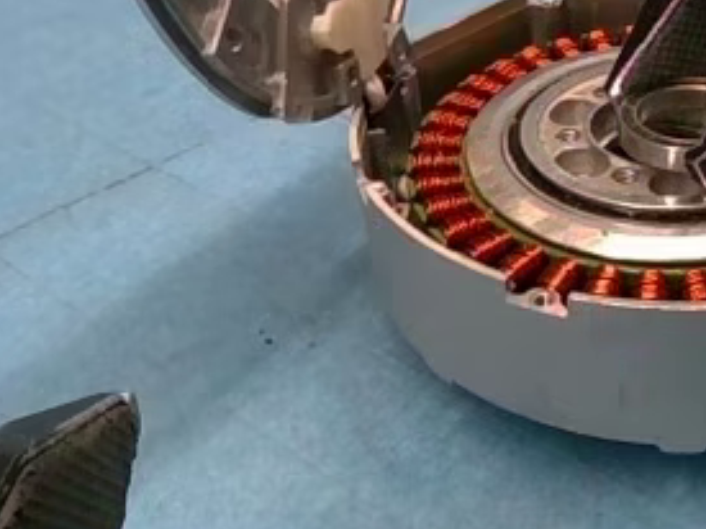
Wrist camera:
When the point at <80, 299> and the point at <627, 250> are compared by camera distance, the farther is the point at <80, 299>.
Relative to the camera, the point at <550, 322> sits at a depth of 12.1 centimetres.
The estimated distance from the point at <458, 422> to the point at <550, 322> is 3.3 centimetres.
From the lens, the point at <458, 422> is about 14.8 centimetres away.
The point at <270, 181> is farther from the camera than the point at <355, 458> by 5.6 centimetres.
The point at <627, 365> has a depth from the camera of 12.1 centimetres.
